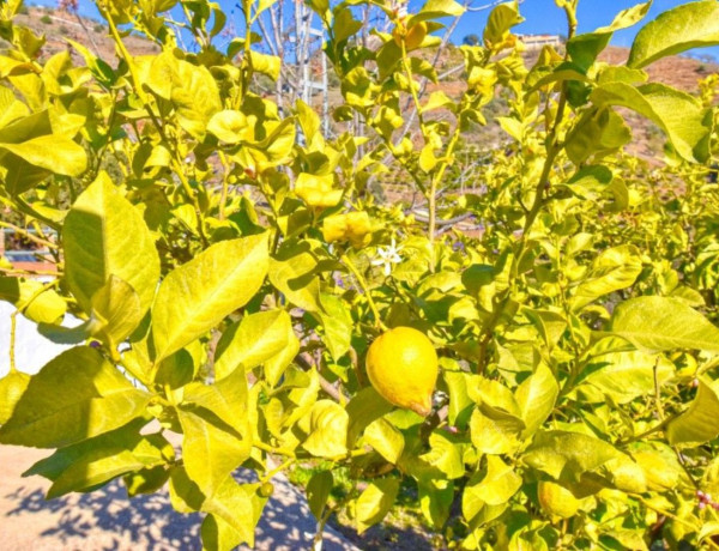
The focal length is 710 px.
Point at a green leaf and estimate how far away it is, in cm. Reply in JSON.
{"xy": [102, 459], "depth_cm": 56.8}
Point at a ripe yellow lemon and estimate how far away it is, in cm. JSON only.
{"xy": [404, 369], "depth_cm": 61.4}
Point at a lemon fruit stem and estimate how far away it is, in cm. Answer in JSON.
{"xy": [364, 290], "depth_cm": 65.2}
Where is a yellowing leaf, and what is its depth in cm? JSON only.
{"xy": [108, 244], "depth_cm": 45.8}
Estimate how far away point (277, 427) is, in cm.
66.1
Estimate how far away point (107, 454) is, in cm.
56.7
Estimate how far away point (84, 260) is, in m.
0.452
